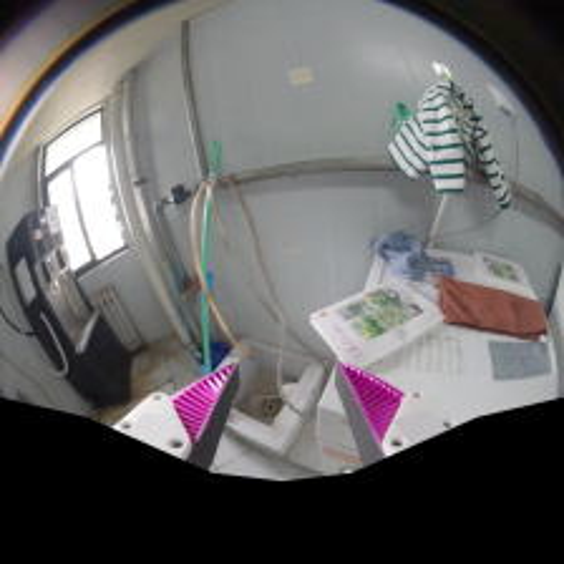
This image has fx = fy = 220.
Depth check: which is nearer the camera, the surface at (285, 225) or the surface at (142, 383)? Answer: surface at (285, 225)
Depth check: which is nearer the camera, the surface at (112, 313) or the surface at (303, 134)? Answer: surface at (303, 134)
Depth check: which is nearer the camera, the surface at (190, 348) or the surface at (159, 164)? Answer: surface at (159, 164)
